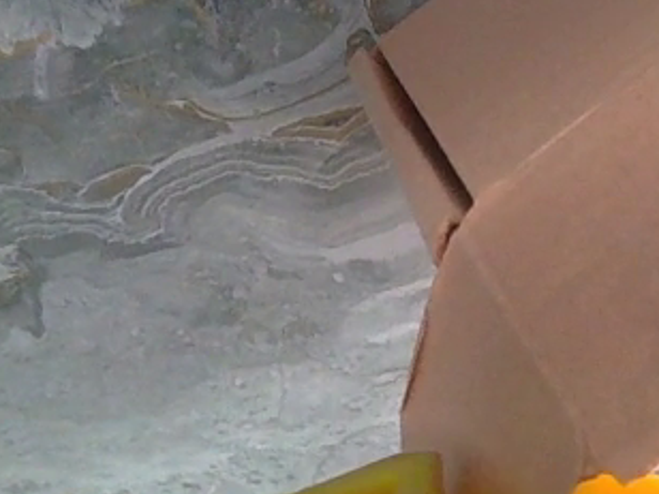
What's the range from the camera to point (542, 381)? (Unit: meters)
About 0.08 m
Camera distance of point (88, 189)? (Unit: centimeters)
About 21 cm
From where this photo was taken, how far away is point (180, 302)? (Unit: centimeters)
About 22 cm
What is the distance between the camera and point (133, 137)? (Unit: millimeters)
About 203 mm
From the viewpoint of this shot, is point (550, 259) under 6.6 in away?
Yep
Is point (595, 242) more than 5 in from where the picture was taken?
Nope
